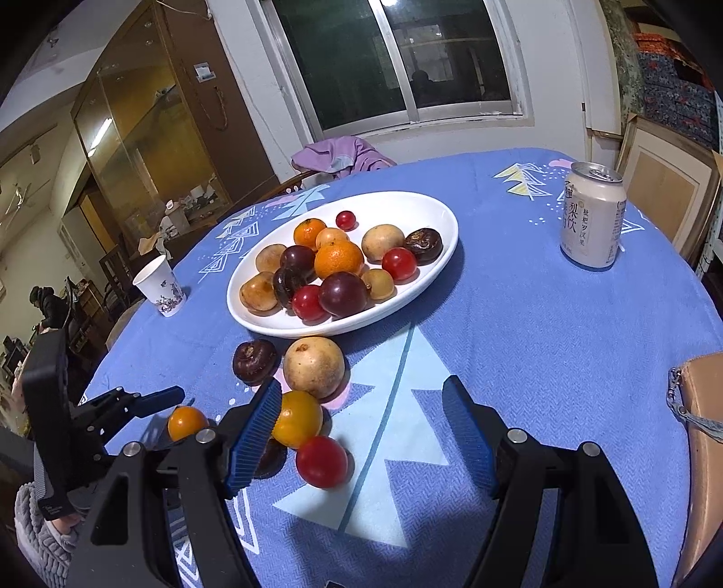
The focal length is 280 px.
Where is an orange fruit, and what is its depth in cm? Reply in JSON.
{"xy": [340, 256], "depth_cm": 25.0}
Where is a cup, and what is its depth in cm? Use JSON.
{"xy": [154, 280], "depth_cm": 33.5}
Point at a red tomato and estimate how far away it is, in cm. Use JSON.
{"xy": [322, 464], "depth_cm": 13.5}
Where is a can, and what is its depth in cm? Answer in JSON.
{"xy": [596, 248], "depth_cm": 18.2}
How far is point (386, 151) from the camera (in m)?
1.23
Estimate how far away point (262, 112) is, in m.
1.15
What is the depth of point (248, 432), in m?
0.08
